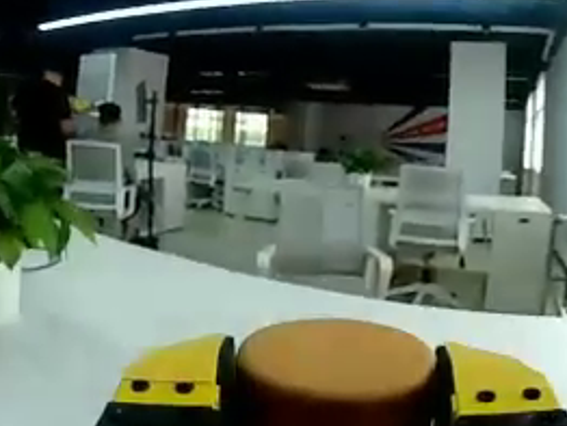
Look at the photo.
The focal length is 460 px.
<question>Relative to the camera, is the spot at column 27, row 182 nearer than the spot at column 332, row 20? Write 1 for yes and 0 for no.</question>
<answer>1</answer>
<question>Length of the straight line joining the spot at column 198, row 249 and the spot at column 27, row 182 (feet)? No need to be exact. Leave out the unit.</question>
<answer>12</answer>
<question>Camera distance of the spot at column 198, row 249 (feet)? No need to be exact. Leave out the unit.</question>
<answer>14</answer>
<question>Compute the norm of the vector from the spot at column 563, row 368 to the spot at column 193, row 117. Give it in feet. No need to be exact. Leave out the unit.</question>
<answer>17</answer>
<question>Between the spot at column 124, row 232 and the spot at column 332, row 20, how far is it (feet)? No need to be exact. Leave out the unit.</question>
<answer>10</answer>
